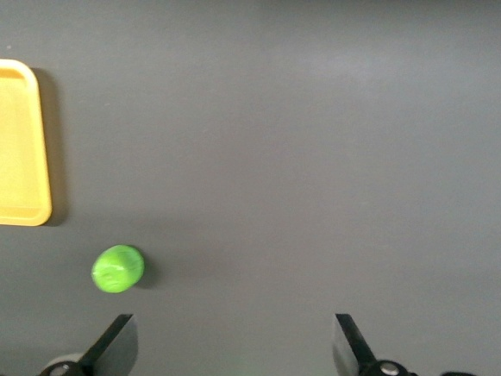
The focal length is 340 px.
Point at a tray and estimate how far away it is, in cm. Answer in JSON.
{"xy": [11, 194], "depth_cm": 58.4}
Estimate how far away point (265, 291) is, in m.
0.615
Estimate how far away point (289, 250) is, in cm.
59.3
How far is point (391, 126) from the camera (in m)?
0.534
